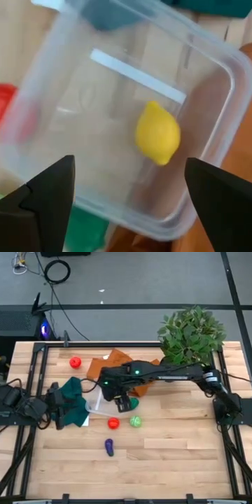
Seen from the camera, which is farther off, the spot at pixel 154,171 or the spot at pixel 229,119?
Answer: The spot at pixel 154,171.
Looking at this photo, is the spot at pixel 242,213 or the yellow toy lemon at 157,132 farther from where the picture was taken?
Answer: The yellow toy lemon at 157,132.
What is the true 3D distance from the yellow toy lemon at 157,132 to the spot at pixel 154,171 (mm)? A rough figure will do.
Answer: Approximately 55 mm.
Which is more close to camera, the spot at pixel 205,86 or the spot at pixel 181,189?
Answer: The spot at pixel 181,189.
